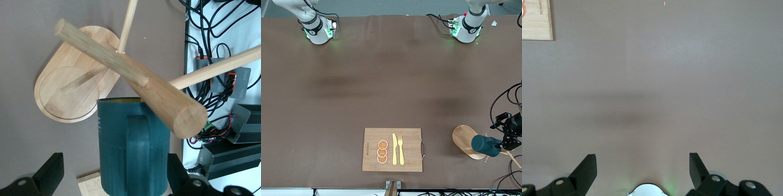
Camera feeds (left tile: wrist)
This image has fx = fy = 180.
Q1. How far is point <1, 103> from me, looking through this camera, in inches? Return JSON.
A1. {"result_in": 13.2}

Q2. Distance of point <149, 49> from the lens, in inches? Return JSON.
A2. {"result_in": 15.4}

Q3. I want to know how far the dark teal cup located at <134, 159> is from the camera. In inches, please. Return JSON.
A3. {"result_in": 5.6}

